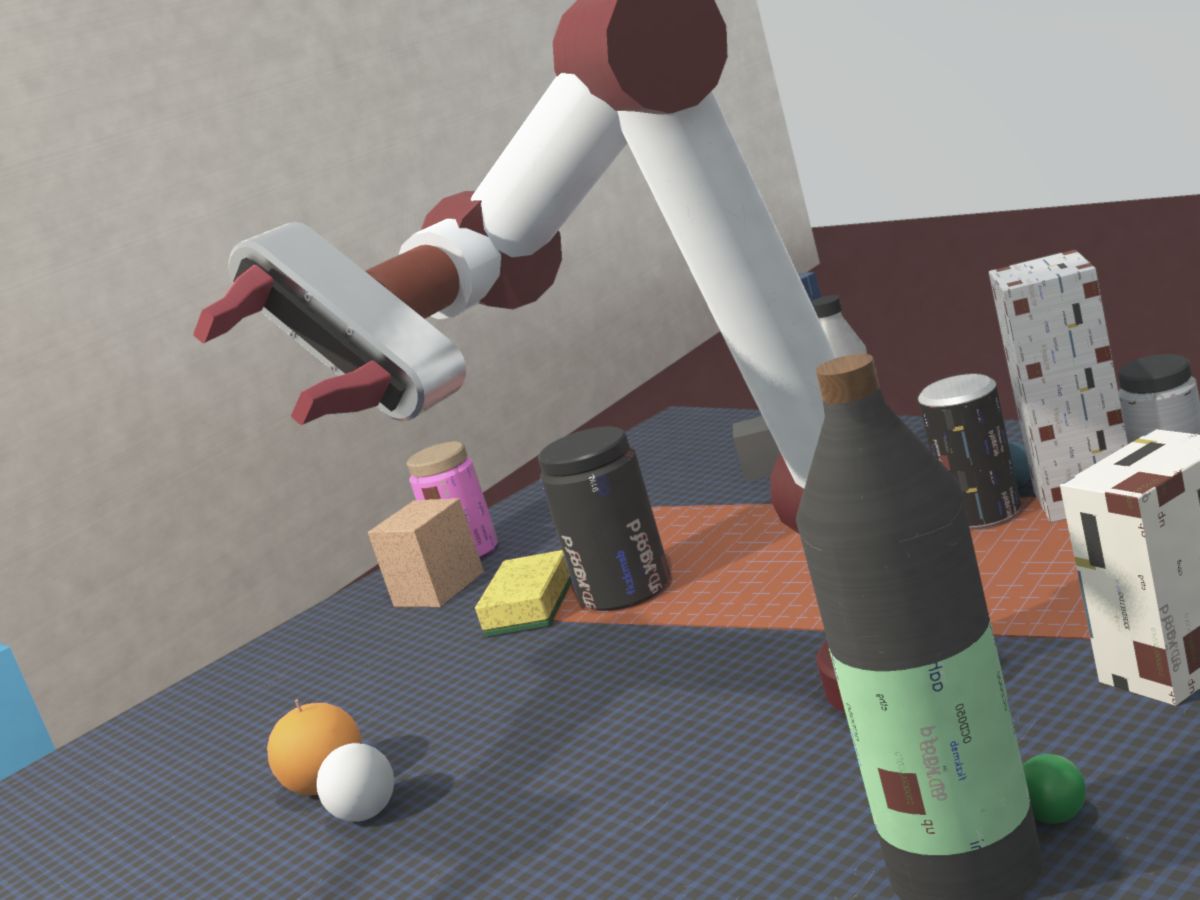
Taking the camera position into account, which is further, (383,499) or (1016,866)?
(383,499)

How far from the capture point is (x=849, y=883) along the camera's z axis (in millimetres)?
865

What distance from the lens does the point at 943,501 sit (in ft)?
2.460

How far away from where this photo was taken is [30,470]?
3.478m

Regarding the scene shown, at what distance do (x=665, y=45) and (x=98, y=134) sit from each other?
3115 mm

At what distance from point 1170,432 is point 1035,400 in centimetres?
23.5

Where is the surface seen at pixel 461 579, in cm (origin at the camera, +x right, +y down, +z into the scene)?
(-14.0, 13.1, 148.5)

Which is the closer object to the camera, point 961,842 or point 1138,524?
point 961,842

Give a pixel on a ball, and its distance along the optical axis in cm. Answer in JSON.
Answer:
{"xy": [355, 782], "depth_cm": 107.0}

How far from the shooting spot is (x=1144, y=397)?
124.3 cm

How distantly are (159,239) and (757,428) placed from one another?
263.7 cm

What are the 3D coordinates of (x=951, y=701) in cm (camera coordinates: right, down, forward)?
(18.4, 13.2, 77.0)

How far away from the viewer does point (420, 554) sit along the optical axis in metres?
1.441

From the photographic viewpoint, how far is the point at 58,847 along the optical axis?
119.8 centimetres

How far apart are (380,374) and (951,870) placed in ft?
1.407

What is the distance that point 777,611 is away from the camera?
1231mm

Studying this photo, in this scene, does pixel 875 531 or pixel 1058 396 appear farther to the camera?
pixel 1058 396

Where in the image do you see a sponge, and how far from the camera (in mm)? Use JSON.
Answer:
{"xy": [524, 594], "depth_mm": 1337}

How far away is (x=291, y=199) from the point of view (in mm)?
4122
